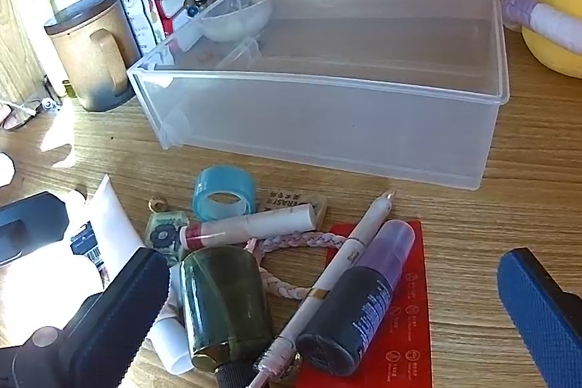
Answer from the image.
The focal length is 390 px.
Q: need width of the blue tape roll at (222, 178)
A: around 0.038 m
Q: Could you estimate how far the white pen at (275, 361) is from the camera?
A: around 0.140 m
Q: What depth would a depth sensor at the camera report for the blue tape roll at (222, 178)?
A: around 0.224 m
